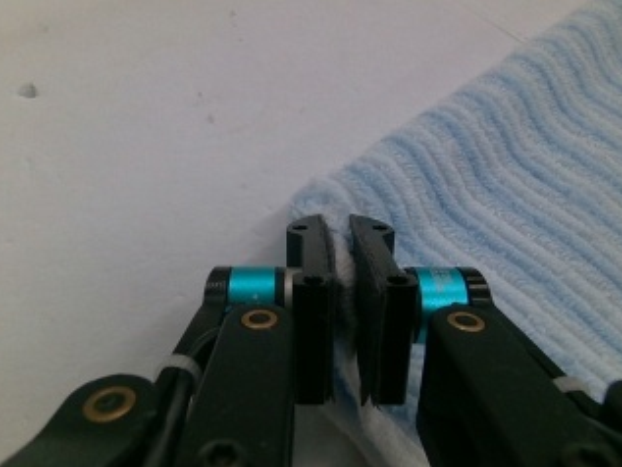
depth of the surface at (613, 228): 132 mm
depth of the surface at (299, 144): 144 mm
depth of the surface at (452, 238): 115 mm
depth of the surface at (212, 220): 122 mm
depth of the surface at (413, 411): 86 mm
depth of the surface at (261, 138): 143 mm
